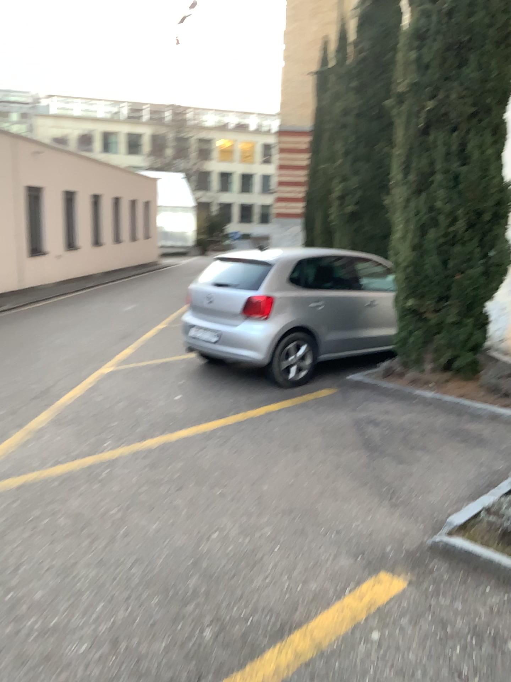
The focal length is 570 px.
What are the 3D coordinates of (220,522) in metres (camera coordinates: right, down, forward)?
(-0.19, 1.06, 3.21)

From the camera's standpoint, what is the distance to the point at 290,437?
4.69 meters

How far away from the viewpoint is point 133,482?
371cm

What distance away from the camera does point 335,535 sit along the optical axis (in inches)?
121

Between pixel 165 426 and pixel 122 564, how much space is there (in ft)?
7.04

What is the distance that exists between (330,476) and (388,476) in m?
0.40

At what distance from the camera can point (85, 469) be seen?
3.93 meters

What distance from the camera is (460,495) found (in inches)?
141

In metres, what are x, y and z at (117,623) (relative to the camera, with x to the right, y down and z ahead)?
(-0.57, 1.20, 2.35)

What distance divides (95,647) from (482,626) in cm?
158

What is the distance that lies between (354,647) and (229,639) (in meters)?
0.50

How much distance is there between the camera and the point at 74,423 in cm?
488

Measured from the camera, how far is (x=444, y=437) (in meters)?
4.75

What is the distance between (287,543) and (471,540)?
0.95 metres

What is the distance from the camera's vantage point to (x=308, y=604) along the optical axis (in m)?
2.46

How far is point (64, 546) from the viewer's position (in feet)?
9.61

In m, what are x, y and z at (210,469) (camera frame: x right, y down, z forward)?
(-0.31, 0.94, 3.95)
